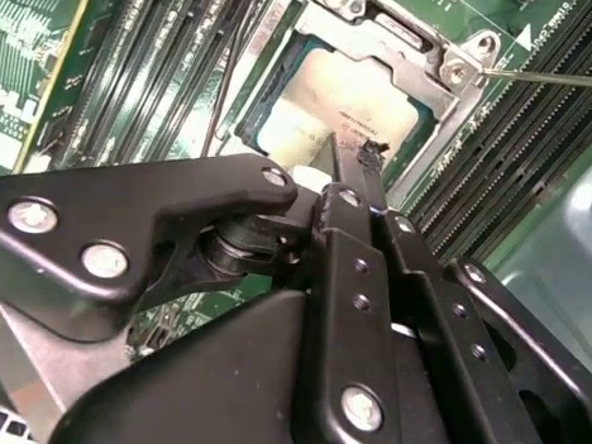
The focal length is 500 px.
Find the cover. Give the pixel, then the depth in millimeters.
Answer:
(394, 32), 151 millimeters

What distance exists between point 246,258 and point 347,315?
1.43 inches

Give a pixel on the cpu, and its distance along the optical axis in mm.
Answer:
(337, 103), 159 mm

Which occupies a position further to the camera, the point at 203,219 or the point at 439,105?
the point at 439,105

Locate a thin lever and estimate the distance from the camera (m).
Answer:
(590, 82), 0.117 m

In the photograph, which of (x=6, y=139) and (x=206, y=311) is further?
(x=206, y=311)

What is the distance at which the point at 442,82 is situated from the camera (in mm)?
161

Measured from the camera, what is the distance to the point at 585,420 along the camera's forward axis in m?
0.090

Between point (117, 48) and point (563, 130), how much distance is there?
0.153 m

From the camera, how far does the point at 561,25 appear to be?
0.156 m

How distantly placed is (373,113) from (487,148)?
4.6 centimetres

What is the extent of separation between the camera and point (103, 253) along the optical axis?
0.228 ft

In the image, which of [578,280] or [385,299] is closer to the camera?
[385,299]

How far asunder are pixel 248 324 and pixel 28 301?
3.0cm

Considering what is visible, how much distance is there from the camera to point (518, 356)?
104mm

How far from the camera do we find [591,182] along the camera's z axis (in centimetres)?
18.2

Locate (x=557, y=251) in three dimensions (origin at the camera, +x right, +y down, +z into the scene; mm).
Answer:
(96, 11, 181)

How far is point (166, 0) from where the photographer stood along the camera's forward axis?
0.148m

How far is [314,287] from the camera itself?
8.8 centimetres

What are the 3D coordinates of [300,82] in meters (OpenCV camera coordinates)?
(0.001, -0.044, 0.156)
